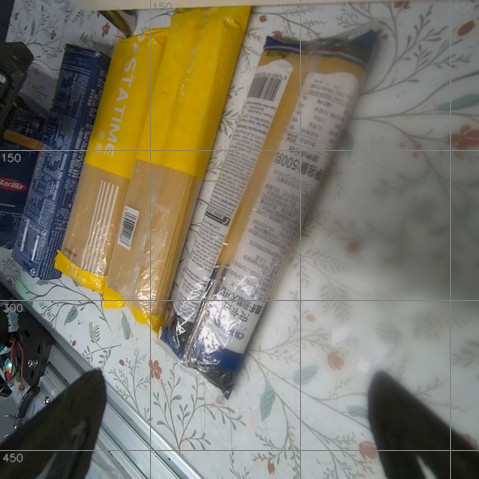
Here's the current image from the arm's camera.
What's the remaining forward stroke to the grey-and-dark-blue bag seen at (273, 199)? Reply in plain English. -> Looks like 13.3 centimetres.
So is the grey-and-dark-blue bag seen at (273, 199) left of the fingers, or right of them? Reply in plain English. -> Right, as far as I can tell.
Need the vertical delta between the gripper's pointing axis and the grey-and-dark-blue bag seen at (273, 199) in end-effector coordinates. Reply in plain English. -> You need 1.9 centimetres up.
